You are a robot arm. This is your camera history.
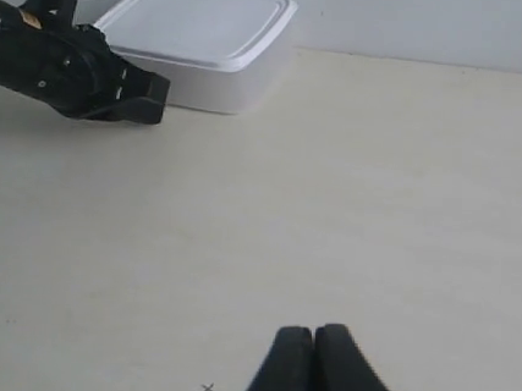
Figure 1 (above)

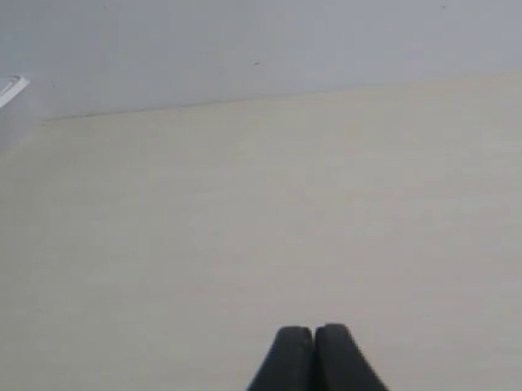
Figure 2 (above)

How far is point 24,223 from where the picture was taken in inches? Approximately 22.0 inches.
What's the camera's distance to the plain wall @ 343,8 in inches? Somewhere near 26.2 inches.
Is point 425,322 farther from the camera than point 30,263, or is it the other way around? I'd go with point 30,263.
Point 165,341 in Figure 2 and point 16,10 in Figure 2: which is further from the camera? point 16,10 in Figure 2
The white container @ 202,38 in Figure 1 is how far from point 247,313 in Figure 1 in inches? 11.9 inches
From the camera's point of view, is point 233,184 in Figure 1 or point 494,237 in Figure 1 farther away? Point 233,184 in Figure 1, I'd say.
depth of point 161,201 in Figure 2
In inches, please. It's about 21.9 inches away.
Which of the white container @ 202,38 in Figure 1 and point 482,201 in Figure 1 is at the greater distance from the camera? The farther one is the white container @ 202,38 in Figure 1.
